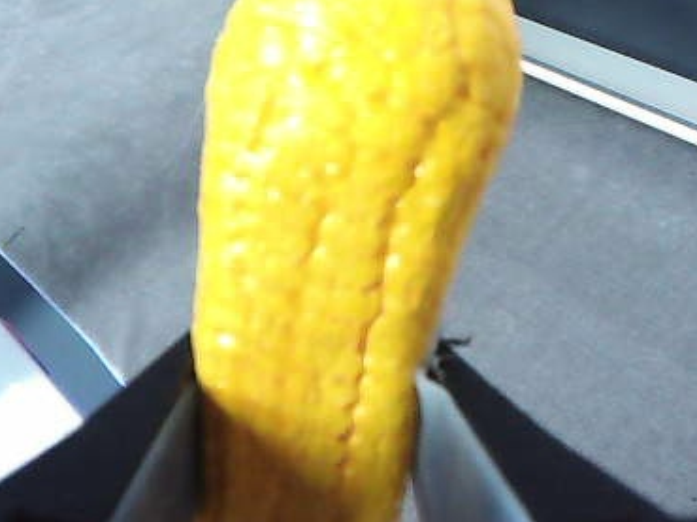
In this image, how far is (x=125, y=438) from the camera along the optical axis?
9.5 cm

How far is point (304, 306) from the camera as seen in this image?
10.2 cm

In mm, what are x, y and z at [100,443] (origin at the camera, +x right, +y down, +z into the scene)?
(-27, 20, 94)

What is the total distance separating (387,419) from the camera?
4.32 inches

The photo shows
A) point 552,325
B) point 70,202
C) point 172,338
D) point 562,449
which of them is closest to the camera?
point 562,449

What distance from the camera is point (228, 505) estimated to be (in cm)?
11.5

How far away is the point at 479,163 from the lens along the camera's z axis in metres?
0.10

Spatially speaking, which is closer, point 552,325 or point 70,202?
point 552,325

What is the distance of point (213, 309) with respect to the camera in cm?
10.7

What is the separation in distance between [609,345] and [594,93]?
0.13m

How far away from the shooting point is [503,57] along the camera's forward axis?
0.320 feet

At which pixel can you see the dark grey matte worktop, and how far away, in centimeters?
(579,323), 42.3 centimeters

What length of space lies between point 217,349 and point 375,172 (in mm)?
32

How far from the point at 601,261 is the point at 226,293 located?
359 mm

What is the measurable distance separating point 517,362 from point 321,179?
0.34 meters

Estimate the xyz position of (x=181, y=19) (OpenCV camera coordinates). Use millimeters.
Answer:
(-128, -185, 634)

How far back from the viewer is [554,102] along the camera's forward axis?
19.33 inches
